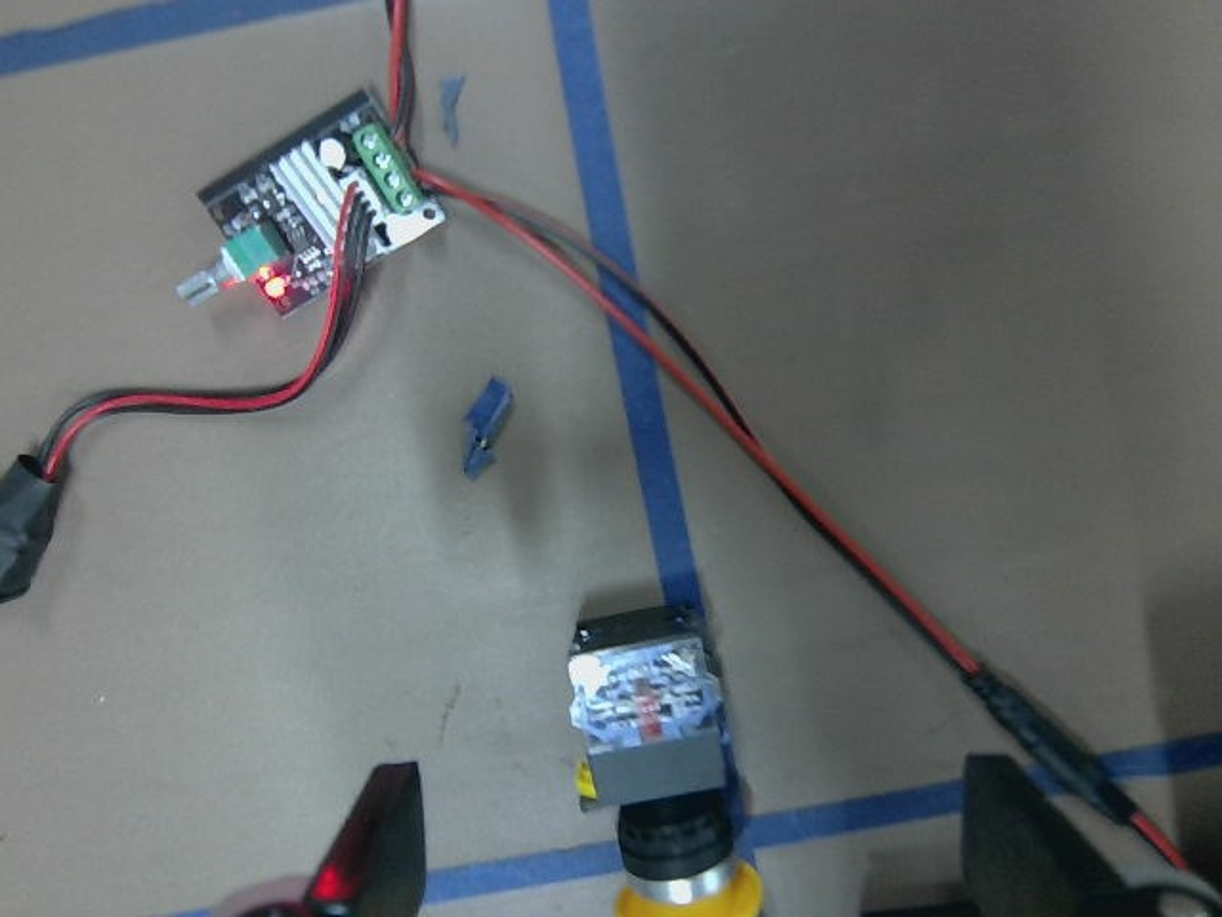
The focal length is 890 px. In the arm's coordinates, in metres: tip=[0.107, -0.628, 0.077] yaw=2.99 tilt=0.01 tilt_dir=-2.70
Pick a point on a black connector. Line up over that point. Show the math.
Black connector: at (27, 497)
Going straight down, the gripper lands at: (668, 676)
Error right in the image ~ -0.161 m
Error up in the image ~ 0.045 m
Image right, in the arm's axes = (cos(yaw), sin(yaw)) = (cos(2.99), sin(2.99)) = (-0.989, 0.151)
Image up, in the arm's axes = (-sin(yaw), cos(yaw)) = (-0.151, -0.989)
Move = error right * image right + error up * image up = -0.161 * (-0.989, 0.151) + 0.045 * (-0.151, -0.989) = (0.152, -0.069) m
Goal = tip + move = (0.107, -0.628) + (0.152, -0.069) = (0.259, -0.697) m
Length of the move = sqrt(0.152**2 + (-0.069)**2) = 0.167 m
Lined up before the move (within 0.02 m)? 0.167 >= 0.02, so no
